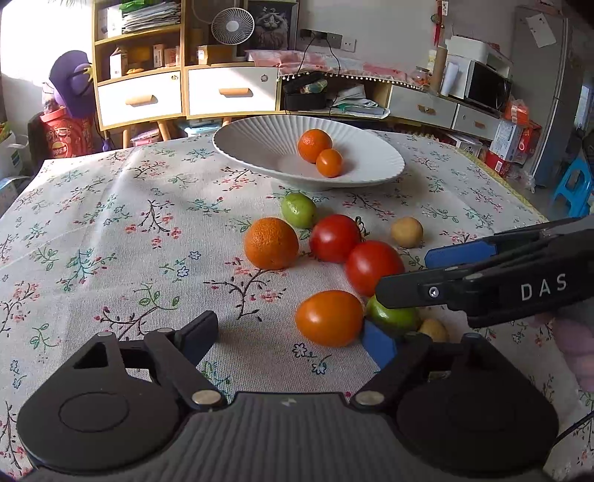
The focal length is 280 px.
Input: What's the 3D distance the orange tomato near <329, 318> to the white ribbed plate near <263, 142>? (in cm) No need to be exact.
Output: Approximately 24 centimeters.
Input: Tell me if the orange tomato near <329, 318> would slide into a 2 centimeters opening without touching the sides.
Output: No.
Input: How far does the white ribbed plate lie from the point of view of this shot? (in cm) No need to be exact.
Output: Approximately 31 centimeters.
